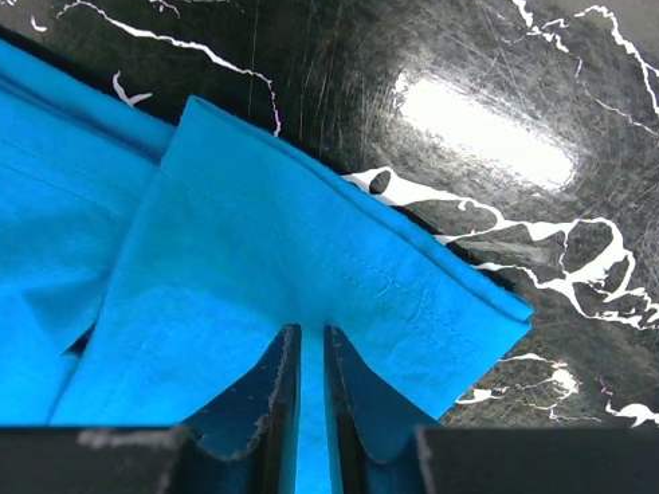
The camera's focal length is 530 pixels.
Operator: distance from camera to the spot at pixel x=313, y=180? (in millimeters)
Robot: 136
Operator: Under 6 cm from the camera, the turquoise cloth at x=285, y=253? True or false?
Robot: false
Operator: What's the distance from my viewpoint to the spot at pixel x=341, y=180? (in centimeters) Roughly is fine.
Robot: 14
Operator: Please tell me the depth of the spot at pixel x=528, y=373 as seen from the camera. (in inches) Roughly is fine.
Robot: 7
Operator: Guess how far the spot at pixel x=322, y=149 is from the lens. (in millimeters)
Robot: 136
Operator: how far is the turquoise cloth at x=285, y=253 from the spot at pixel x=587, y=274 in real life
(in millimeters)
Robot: 88
